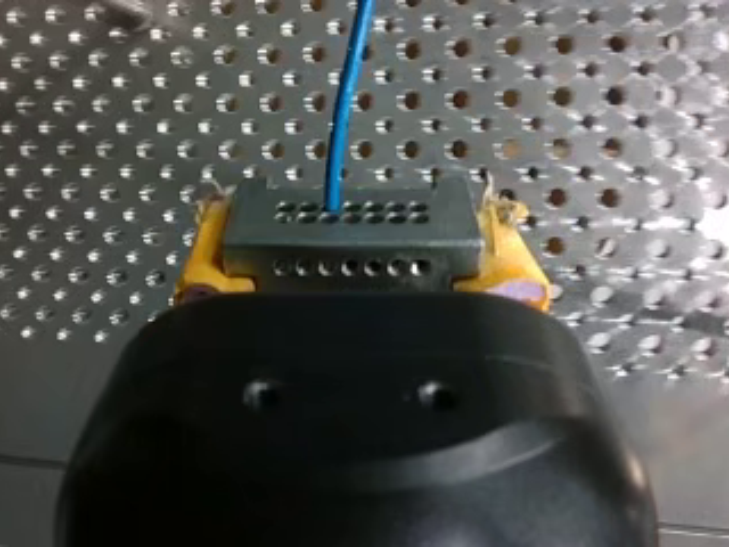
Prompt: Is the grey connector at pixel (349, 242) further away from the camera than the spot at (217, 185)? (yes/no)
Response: No

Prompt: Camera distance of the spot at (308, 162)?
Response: About 29.9 cm

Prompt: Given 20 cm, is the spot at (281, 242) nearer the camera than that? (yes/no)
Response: Yes

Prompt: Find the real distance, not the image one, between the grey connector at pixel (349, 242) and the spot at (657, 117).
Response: About 20.0 cm

